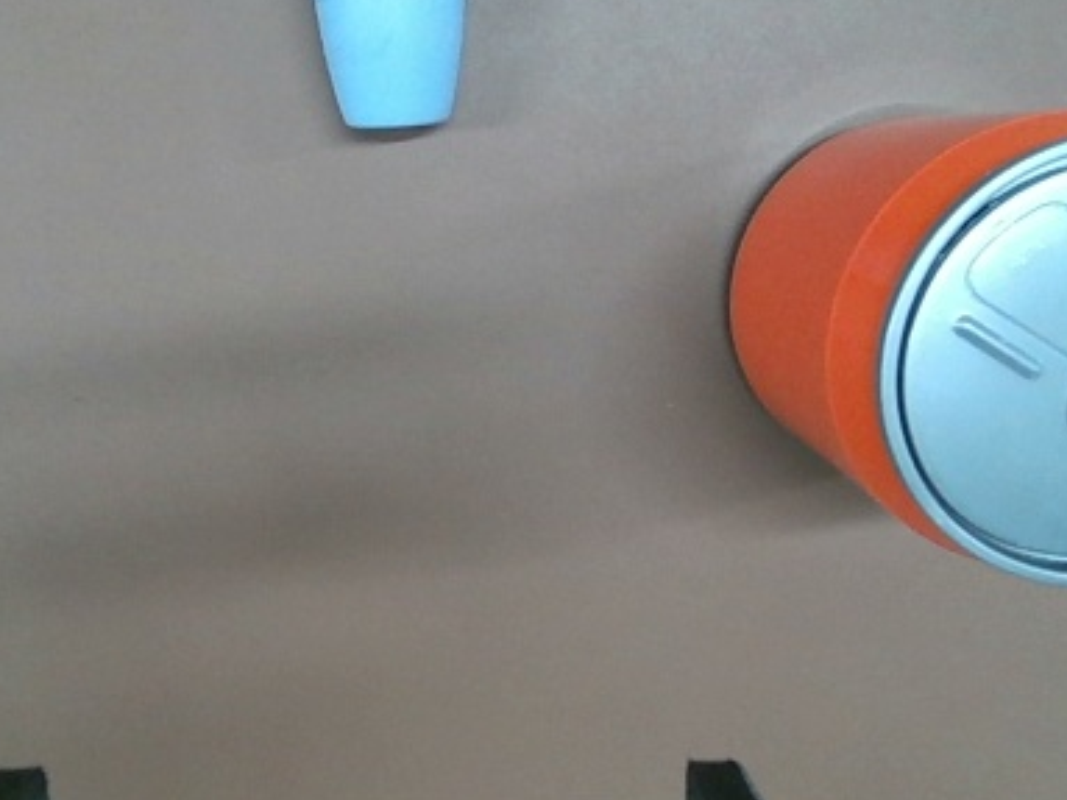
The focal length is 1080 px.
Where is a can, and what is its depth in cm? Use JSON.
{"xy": [1037, 324], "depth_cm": 37.5}
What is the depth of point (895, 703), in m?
0.627
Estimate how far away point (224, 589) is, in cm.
62.9
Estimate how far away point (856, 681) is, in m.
0.625
